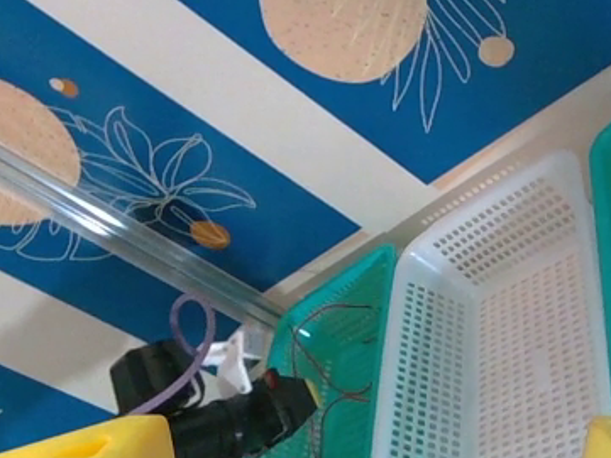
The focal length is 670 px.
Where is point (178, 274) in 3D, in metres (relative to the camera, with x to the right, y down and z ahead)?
(-0.187, 0.068, 1.015)

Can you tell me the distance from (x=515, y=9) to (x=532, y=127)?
146 mm

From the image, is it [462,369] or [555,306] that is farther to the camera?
[462,369]

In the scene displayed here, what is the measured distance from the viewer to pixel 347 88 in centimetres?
71.6

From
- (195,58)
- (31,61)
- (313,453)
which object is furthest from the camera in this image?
(313,453)

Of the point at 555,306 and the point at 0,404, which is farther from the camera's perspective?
the point at 0,404

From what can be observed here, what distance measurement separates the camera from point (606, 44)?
0.602 m

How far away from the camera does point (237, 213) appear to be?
0.926 metres

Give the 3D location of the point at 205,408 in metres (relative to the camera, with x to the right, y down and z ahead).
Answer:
(-0.097, 0.176, 0.670)

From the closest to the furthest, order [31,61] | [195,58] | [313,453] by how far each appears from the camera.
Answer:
[195,58]
[31,61]
[313,453]

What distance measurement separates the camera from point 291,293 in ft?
3.441

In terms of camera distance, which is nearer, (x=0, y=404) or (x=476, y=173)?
(x=476, y=173)

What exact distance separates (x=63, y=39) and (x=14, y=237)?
0.969 ft

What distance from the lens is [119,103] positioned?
0.815m

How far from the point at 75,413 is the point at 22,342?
0.110 metres

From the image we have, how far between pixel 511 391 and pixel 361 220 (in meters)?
0.305

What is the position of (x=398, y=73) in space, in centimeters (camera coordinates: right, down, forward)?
(9.8, -16.2, 68.5)

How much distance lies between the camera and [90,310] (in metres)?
0.934

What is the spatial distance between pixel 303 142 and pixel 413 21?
0.710ft

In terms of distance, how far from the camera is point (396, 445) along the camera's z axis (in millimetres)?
654

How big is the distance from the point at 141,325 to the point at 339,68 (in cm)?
48.5

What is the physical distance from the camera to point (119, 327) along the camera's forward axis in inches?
37.29

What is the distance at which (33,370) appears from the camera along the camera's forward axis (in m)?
0.859
